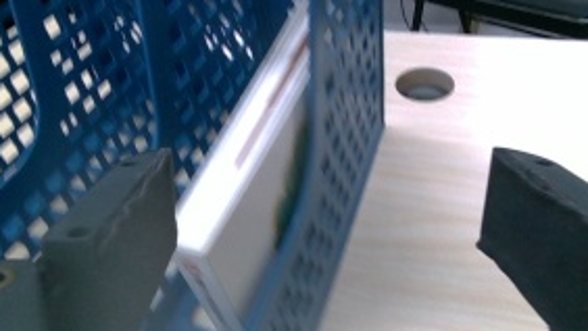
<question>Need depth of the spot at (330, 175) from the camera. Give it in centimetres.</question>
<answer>22.2</answer>
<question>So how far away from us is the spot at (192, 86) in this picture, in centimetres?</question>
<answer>25.4</answer>
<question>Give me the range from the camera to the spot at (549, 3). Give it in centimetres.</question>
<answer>90.1</answer>
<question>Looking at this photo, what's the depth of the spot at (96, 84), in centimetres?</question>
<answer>29.1</answer>
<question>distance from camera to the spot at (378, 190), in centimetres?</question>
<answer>31.8</answer>
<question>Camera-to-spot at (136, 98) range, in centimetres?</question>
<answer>33.3</answer>
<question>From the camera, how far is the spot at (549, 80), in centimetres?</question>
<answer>37.6</answer>
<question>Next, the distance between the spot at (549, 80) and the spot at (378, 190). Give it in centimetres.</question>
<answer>18.7</answer>
